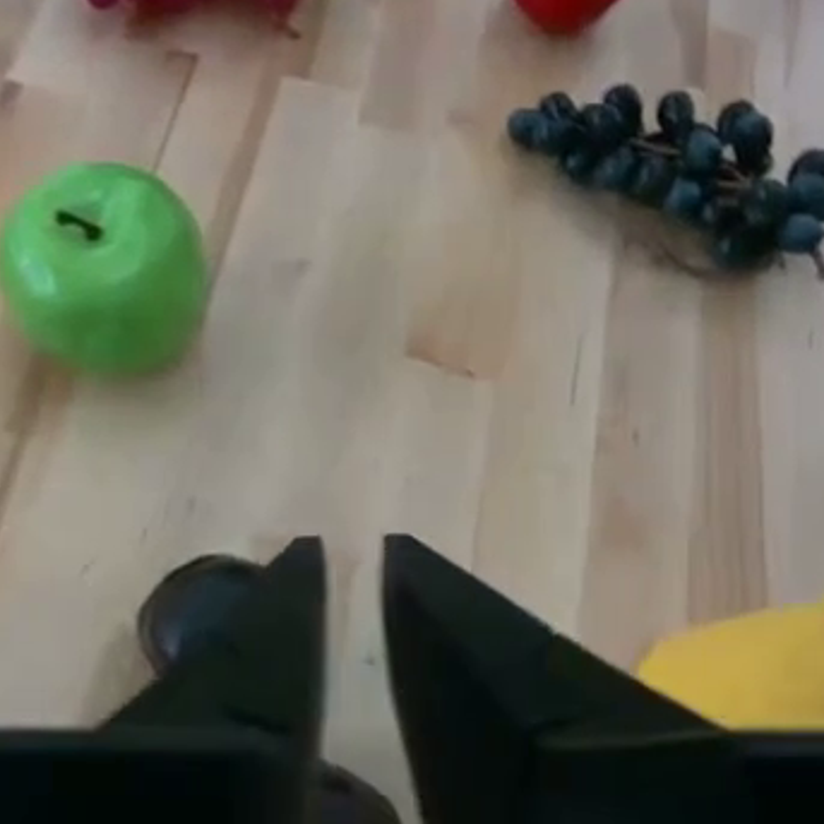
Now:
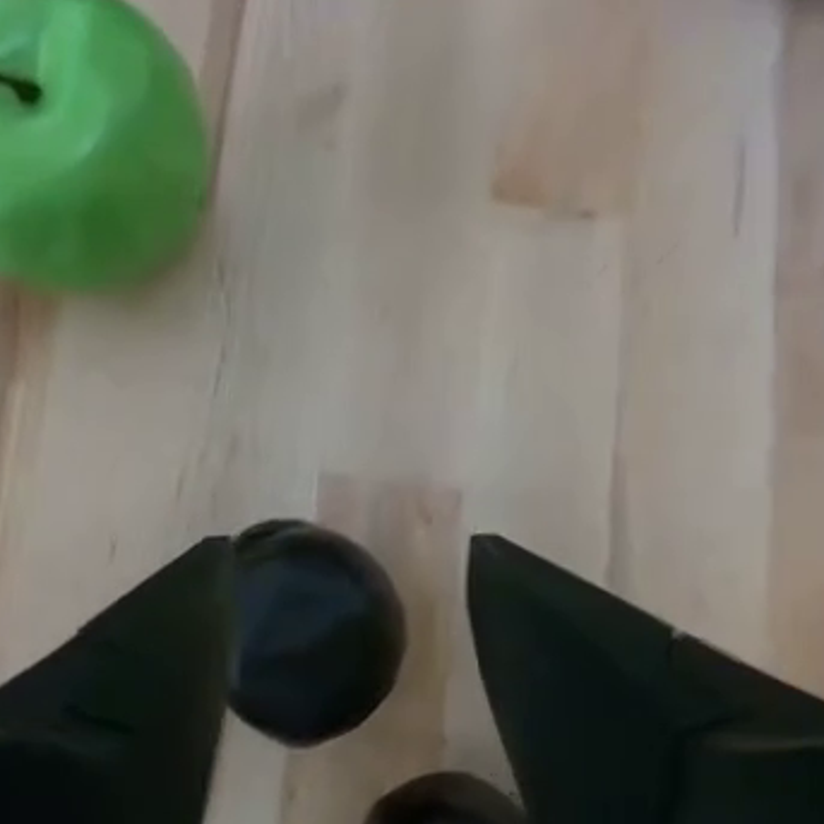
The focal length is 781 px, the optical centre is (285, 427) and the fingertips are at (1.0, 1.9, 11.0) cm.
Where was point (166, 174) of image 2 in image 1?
[178, 300]
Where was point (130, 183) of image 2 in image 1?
[153, 302]
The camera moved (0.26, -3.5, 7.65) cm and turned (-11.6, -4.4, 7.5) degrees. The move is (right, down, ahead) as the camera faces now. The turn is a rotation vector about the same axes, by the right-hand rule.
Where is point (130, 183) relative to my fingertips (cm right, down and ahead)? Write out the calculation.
In image 1: (153, 302)
Lens distortion: small
Without the rotation = (153, 302) rotated by (11.6, 4.4, -7.5) degrees = (182, 150)
Disparity in x = 182 - 130 = 52 px
Pixels from centre = 182 - 285 = -103 px
Depth = (focal length * move right - pixels from centre * move ahead) / disparity = (781 * 0.26 - (-103) * 7.65) / 52 = (203.06 - (-787.95)) / 52 = 991.01 / 52 = 19.1 cm
Right of the camera = (x - centre x) * depth / focal length = (130 - 285) * 19.1 / 781 = -3.8 cm
Down from the camera = (y - centre y) * depth / focal length = (183 - 427) * 19.1 / 781 = -6.0 cm
Offset = (right, down, depth) - fingertips = (-3.8, -6.0, 19.1) - (1.0, 1.9, 11.0) = (-4.8, -7.9, 8.1) cm
Between the fingers? no
